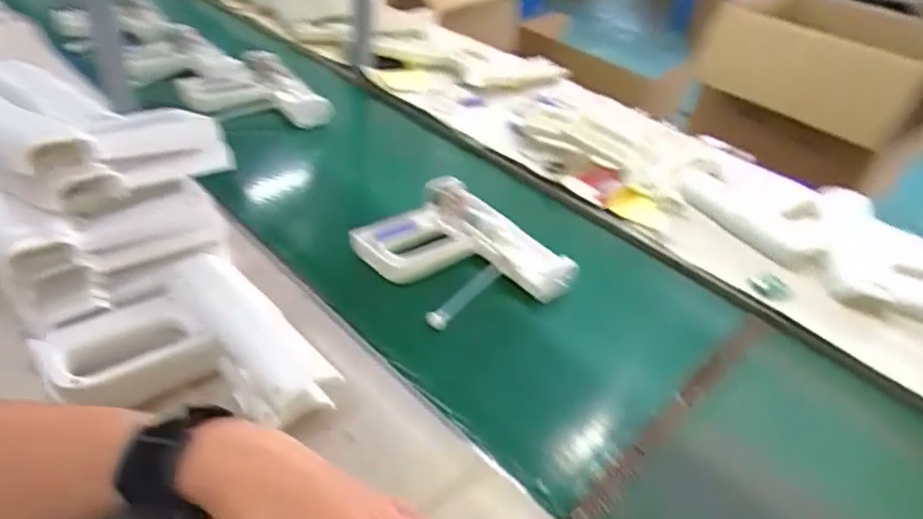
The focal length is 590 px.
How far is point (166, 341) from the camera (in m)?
0.48
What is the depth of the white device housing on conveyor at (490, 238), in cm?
71.9
